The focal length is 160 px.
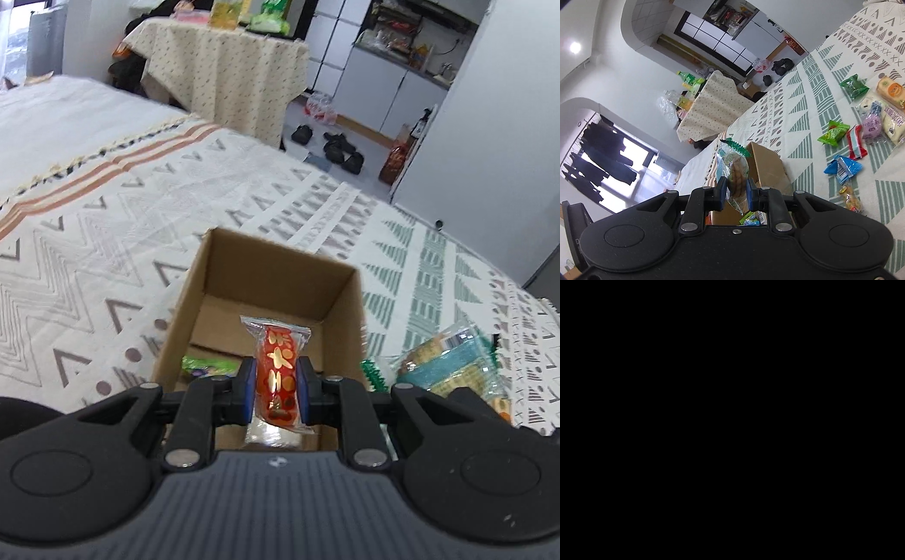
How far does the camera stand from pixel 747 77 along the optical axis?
303.0cm

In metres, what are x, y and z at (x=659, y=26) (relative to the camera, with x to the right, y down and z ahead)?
(-1.508, -2.256, 2.274)

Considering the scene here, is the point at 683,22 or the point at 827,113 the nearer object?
the point at 827,113

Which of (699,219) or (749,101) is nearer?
(699,219)

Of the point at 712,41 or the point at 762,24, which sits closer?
the point at 762,24

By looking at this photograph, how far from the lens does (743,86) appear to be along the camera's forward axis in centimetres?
220.1

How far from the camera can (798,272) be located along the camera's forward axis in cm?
3.3

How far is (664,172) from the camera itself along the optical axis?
266.6cm

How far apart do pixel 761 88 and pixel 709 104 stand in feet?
4.314

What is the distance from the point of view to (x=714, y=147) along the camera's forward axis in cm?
92.6

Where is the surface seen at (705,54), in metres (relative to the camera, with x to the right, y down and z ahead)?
(-0.663, -1.819, 2.964)

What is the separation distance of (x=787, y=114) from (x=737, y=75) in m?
3.103

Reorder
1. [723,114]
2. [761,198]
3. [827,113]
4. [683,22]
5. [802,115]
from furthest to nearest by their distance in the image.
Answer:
[683,22], [723,114], [802,115], [827,113], [761,198]

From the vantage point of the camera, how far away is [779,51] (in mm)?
2231

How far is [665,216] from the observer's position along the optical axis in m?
0.063

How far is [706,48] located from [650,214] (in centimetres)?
346.6

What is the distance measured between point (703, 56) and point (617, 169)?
2.689 meters

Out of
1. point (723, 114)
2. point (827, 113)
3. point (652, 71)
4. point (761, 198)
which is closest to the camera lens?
point (761, 198)

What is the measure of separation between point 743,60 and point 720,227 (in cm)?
339.5

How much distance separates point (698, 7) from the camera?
1923mm

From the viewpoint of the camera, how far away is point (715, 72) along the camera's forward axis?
107.2 cm

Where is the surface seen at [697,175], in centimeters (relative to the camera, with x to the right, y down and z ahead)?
(-23.9, 20.5, 94.4)

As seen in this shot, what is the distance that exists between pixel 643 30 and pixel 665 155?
2.152m
